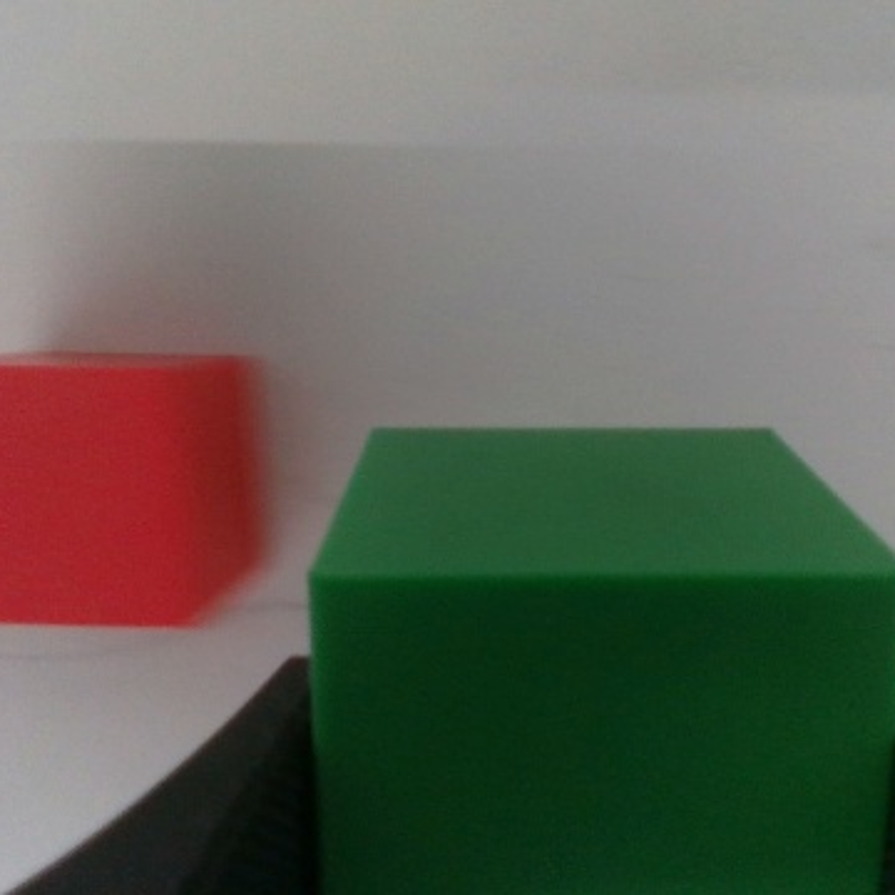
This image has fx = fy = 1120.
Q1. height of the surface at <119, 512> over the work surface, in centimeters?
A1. 6.3

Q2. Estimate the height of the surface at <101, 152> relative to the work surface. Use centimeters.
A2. 0.0

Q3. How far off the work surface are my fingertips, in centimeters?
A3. 14.0

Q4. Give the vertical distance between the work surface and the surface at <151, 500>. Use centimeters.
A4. 6.3

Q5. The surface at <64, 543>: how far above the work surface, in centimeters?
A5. 6.4

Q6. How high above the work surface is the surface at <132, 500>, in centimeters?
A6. 6.3

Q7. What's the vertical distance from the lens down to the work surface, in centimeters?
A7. 25.3

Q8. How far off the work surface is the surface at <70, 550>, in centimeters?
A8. 6.4

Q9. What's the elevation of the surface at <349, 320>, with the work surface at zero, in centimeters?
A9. 0.0

